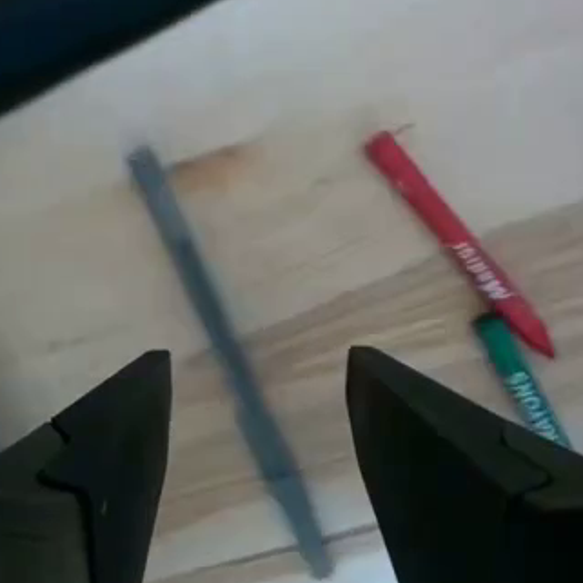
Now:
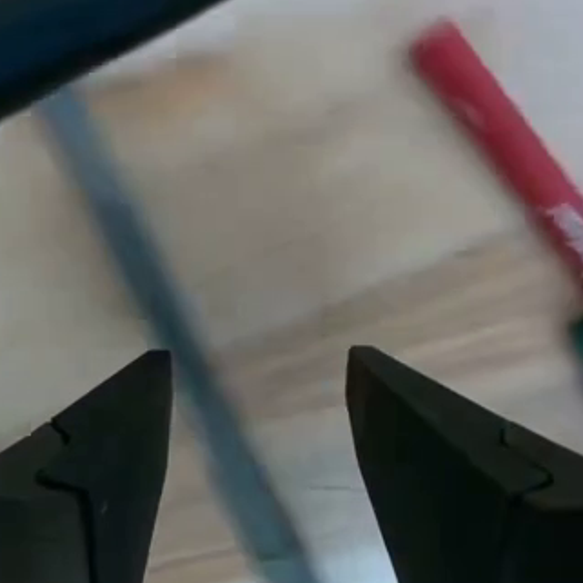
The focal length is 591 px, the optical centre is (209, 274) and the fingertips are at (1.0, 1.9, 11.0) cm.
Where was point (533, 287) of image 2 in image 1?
[446, 294]
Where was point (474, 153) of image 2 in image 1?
[406, 210]
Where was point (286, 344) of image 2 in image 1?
[290, 332]
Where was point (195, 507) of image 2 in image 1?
[223, 447]
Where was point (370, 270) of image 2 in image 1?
[345, 283]
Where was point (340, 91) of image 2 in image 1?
[322, 172]
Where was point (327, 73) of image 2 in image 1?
[314, 161]
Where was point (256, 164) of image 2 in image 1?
[270, 216]
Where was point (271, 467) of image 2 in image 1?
[279, 416]
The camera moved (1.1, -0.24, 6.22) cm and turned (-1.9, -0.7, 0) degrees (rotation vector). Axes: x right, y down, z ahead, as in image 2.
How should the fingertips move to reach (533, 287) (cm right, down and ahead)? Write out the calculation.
In image 1: (446, 294)
Lens distortion: small
Corrected for the turn = (446, 294) rotated by (1.9, 0.7, 0) degrees = (454, 274)
Shift in x = 454 − 533 = -79 px
Pixels from centre = 454 − 209 = 245 px
Depth = (focal length × move right − pixels from centre × move ahead) ÷ shift = (591 × 1.1 − 245 × 6.22) ÷ (-79) = (650.1 − 1523.9) ÷ (-79) = -873.8 ÷ (-79) = 11.1 cm
Right of the camera = (x − centre x) × depth ÷ focal length = (533 − 209) × 11.1 ÷ 591 = 6.1 cm
Down from the camera = (y − centre y) × depth ÷ focal length = (287 − 274) × 11.1 ÷ 591 = 0.2 cm
From the fingertips = (right, down, depth) − fingertips = (6.1, 0.2, 11.1) − (1.0, 1.9, 11.0) = (5.1, -1.7, 0.1) cm
Between the fingers? no
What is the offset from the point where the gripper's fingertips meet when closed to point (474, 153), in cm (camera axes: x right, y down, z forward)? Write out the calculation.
In image 1: (406, 210)
Lens distortion: small
Corrected for the turn = (406, 210) rotated by (1.9, 0.7, 0) degrees = (415, 190)
Shift in x = 415 − 474 = -59 px
Pixels from centre = 415 − 209 = 206 px
Depth = (focal length × move right − pixels from centre × move ahead) ÷ shift = (591 × 1.1 − 206 × 6.22) ÷ (-59) = (650.1 − 1281.32) ÷ (-59) = -631.22 ÷ (-59) = 10.7 cm
Right of the camera = (x − centre x) × depth ÷ focal length = (474 − 209) × 10.7 ÷ 591 = 4.8 cm
Down from the camera = (y − centre y) × depth ÷ focal length = (153 − 274) × 10.7 ÷ 591 = -2.2 cm
From the fingertips = (right, down, depth) − fingertips = (4.8, -2.2, 10.7) − (1.0, 1.9, 11.0) = (3.8, -4.1, -0.3) cm
Between the fingers? no
